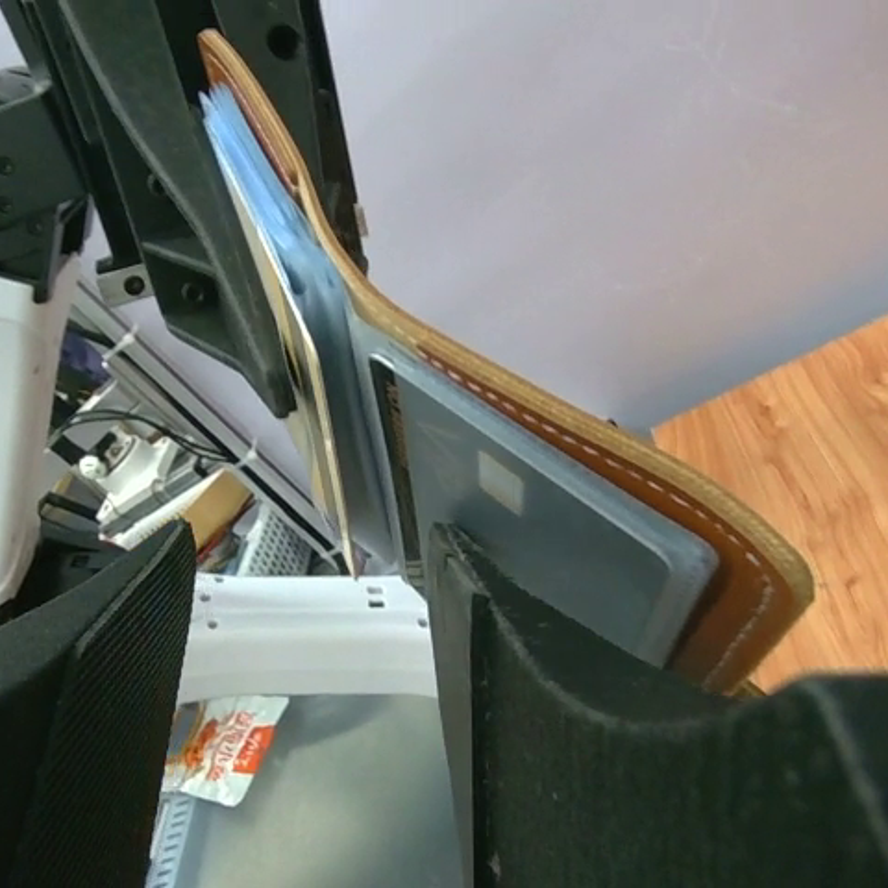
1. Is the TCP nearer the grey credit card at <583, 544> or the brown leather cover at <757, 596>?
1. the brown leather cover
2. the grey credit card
2.
